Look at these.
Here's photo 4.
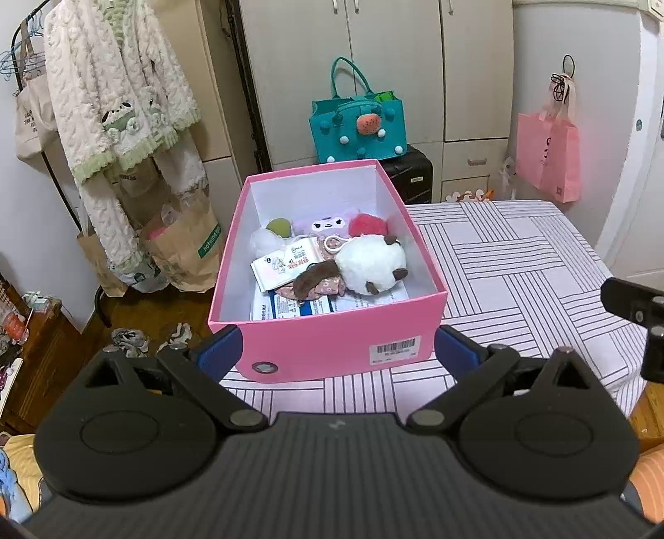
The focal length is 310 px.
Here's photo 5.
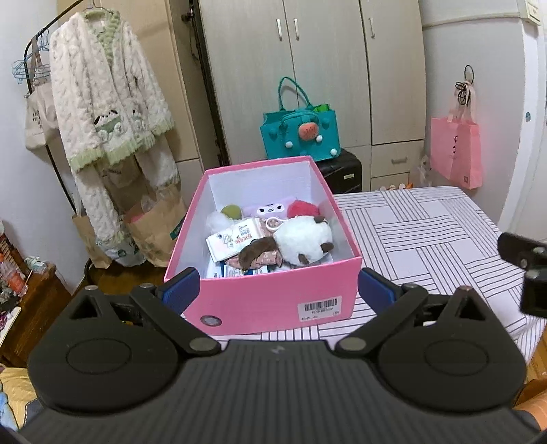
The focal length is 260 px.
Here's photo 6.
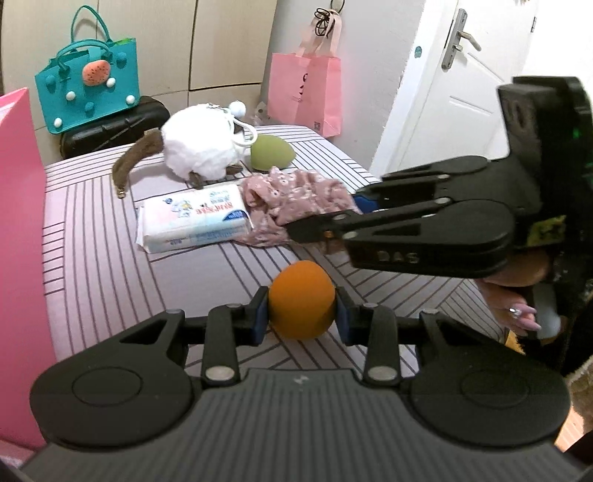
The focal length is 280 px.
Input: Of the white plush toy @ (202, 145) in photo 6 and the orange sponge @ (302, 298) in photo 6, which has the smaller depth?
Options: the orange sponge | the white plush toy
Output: the orange sponge
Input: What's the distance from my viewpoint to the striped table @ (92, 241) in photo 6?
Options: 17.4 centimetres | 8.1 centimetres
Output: 17.4 centimetres
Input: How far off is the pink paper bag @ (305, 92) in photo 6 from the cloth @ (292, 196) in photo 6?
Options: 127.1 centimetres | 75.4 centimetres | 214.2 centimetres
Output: 75.4 centimetres
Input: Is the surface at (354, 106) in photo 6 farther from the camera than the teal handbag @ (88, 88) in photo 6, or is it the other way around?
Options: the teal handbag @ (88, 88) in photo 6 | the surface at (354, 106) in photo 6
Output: the surface at (354, 106) in photo 6
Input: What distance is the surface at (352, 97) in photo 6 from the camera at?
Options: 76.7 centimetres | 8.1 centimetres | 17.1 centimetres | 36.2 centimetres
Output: 76.7 centimetres
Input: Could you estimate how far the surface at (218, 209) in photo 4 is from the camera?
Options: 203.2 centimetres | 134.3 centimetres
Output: 134.3 centimetres
